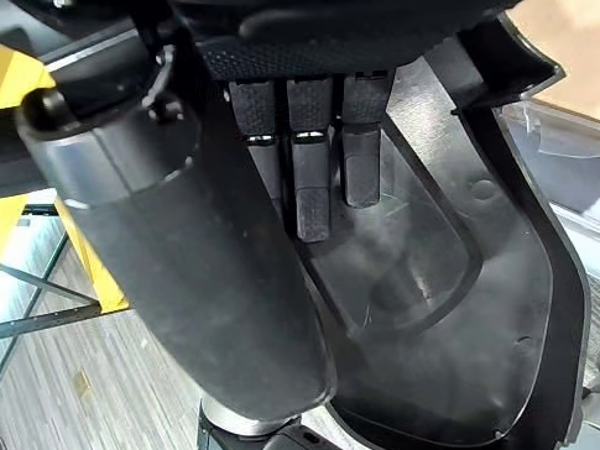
Is the spot at x=243, y=340 nearer the camera than the spot at x=94, y=135 is?
no
So which is further, the spot at x=42, y=31 or the spot at x=544, y=261? Answer in a sentence.
The spot at x=544, y=261 sits farther back.
Depth to the spot at x=460, y=319, please. Give it in millimeters. A rough figure will do. Tell me briefly.
About 185 mm from the camera.
The spot at x=361, y=322 closer than the spot at x=92, y=127?
no
How far is it from the spot at x=544, y=261 over to the spot at x=361, y=322 (millimeters)? A rough figure will do. Tell me briefly.
Around 85 mm, point to point.
In the actual world, the spot at x=460, y=319 is how far from the spot at x=92, y=127 (millimeters)? A rough figure will do. Tell me briefly.
Roughly 181 mm.
